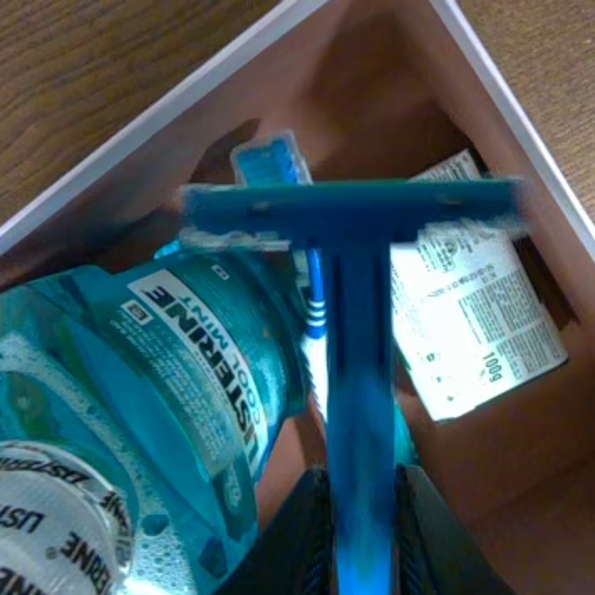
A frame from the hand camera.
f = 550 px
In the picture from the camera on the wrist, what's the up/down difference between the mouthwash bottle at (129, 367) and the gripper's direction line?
17 millimeters up.

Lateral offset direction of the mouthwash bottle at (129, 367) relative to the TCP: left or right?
Left.

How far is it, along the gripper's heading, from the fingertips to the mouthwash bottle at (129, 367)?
15 millimeters.

